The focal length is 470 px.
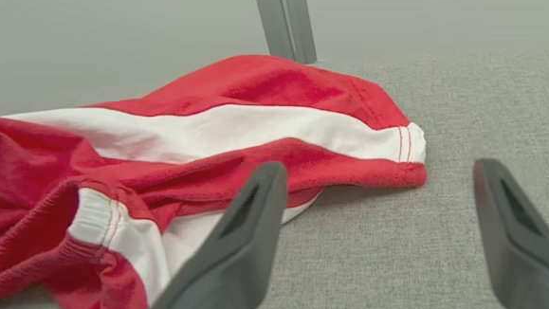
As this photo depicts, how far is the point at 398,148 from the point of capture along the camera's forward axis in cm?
25.9

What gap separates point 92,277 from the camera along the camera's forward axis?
0.234 m

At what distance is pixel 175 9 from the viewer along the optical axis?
76.2 cm

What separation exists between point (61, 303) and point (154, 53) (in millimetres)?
625

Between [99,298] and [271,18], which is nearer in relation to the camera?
[99,298]

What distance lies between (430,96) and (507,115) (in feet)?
0.199

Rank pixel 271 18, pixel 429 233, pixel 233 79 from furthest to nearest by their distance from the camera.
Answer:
pixel 271 18 > pixel 233 79 > pixel 429 233

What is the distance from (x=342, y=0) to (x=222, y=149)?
0.508 m

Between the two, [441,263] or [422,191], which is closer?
[441,263]

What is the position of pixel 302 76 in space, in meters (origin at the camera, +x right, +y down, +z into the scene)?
(0.019, -0.051, 0.305)

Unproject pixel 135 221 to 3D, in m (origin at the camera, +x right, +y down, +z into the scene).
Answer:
(-0.060, 0.030, 0.224)

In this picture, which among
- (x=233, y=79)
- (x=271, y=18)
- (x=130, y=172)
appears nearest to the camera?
(x=130, y=172)

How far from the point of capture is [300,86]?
1.008ft

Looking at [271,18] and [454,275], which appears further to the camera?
[271,18]

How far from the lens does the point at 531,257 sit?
75 mm

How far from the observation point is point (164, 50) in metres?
0.809

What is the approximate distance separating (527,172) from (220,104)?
0.597 ft

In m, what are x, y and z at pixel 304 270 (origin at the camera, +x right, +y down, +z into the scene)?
(0.016, 0.056, 0.231)

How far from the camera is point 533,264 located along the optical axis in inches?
2.89

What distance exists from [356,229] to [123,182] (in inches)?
4.61

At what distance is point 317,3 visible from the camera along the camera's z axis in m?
0.706

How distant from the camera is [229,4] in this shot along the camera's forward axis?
0.737 meters

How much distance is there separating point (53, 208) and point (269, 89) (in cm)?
13.7
